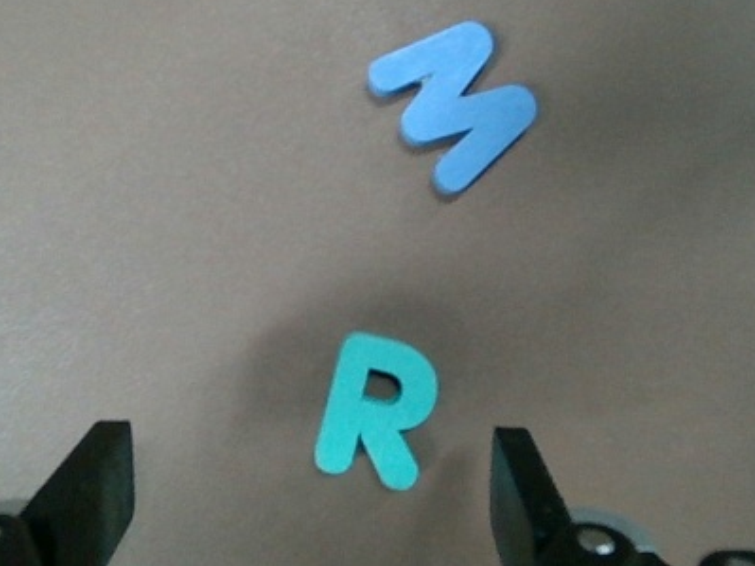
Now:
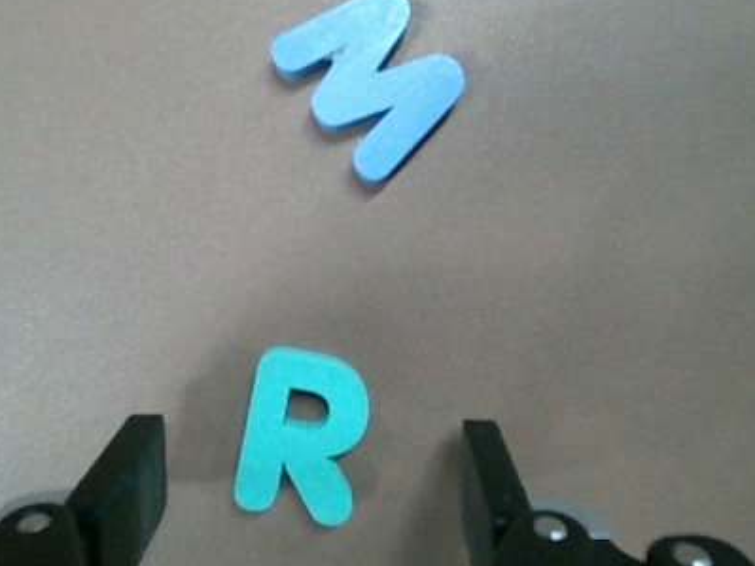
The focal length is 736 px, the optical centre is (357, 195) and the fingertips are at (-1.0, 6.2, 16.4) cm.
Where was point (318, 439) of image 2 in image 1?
[391, 414]
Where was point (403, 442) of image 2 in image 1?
[463, 422]
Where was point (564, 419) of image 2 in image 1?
[602, 411]
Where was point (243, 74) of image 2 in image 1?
[340, 89]
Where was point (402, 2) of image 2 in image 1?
[485, 37]
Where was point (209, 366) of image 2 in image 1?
[295, 345]
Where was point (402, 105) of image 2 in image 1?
[480, 127]
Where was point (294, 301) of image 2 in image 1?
[373, 293]
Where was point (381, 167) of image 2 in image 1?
[458, 180]
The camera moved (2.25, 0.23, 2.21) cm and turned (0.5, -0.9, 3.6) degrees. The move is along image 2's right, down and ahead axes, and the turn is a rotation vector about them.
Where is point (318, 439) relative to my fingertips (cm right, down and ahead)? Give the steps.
Match in image 1: (391, 414)
Lens distortion: small
Corrected for the turn = (391, 414) rotated by (-0.5, 0.9, -3.6) degrees = (417, 418)
Disparity in x = 417 - 318 = 99 px
Pixels from centre = 417 - 357 = 60 px
Depth = (focal length * move right - pixels from centre * move ahead) / disparity = (736 * 2.25 - 60 * 2.21) / 99 = (1656 - 132.6) / 99 = 1523.4 / 99 = 15.4 cm
Right of the camera = (x - centre x) * depth / focal length = (318 - 357) * 15.4 / 736 = -0.8 cm
Down from the camera = (y - centre y) * depth / focal length = (439 - 195) * 15.4 / 736 = 5.1 cm
Offset = (right, down, depth) - fingertips = (-0.8, 5.1, 15.4) - (-1.0, 6.2, 16.4) = (0.2, -1.1, -1.0) cm
Between the fingers? maybe
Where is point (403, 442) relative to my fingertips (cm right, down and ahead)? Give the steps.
Match in image 1: (463, 422)
Lens distortion: small
Corrected for the turn = (463, 422) rotated by (-0.5, 0.9, -3.6) degrees = (489, 422)
Disparity in x = 489 - 403 = 86 px
Pixels from centre = 489 - 357 = 132 px
Depth = (focal length * move right - pixels from centre * move ahead) / disparity = (736 * 2.25 - 132 * 2.21) / 86 = (1656 - 291.72) / 86 = 1364.28 / 86 = 15.9 cm
Right of the camera = (x - centre x) * depth / focal length = (403 - 357) * 15.9 / 736 = 1.0 cm
Down from the camera = (y - centre y) * depth / focal length = (442 - 195) * 15.9 / 736 = 5.3 cm
Offset = (right, down, depth) - fingertips = (1.0, 5.3, 15.9) - (-1.0, 6.2, 16.4) = (2.0, -0.9, -0.5) cm
Between the fingers? maybe
